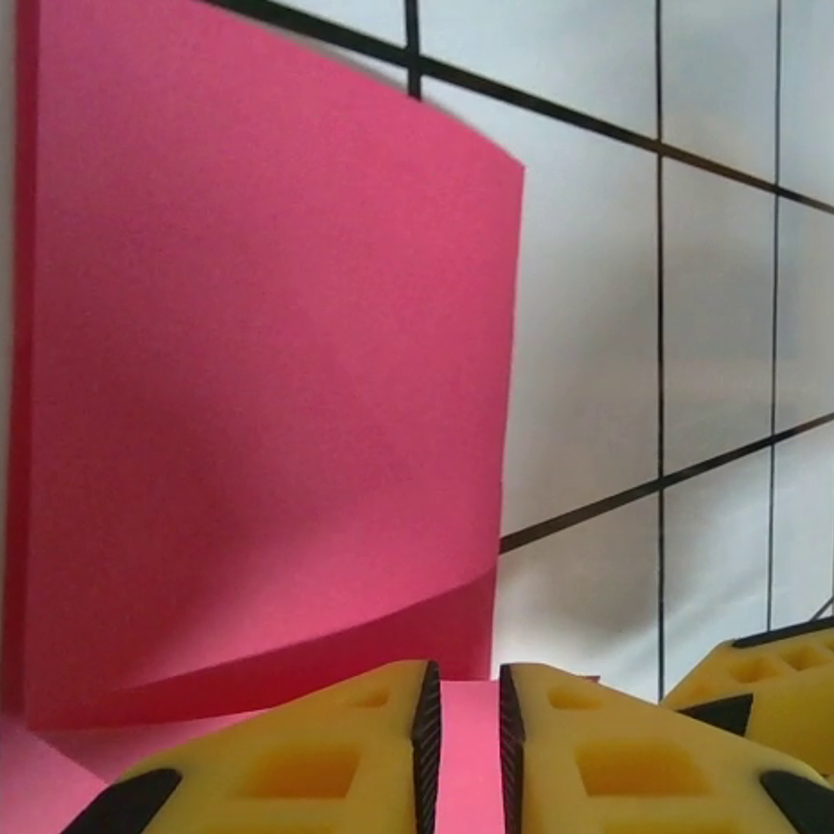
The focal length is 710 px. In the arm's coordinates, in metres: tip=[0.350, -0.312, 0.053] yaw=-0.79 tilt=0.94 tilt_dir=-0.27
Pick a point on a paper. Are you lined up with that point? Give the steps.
Paper: pixel (266, 247)
Going straight down, the gripper lands at: (284, 629)
Gap right in the image ≈ -0.003 m
Gap up in the image ≈ 0.064 m
Image right, in the arm's axes = (cos(yaw), sin(yaw)) = (cos(-0.79), sin(-0.79)) = (0.704, -0.710)
Image up, in the arm's axes = (-sin(yaw), cos(yaw)) = (0.710, 0.704)
Move = gap right × image right + gap up × image up = -0.003 × (0.704, -0.710) + 0.064 × (0.710, 0.704) = (0.043, 0.047) m
New position = tip + move = (0.350, -0.312) + (0.043, 0.047) = (0.393, -0.265) m
Length of the move = √(0.043² + 0.047²) = 0.064 m
Lined up (within 0.02 m)? 0.064 ≥ 0.02, so no
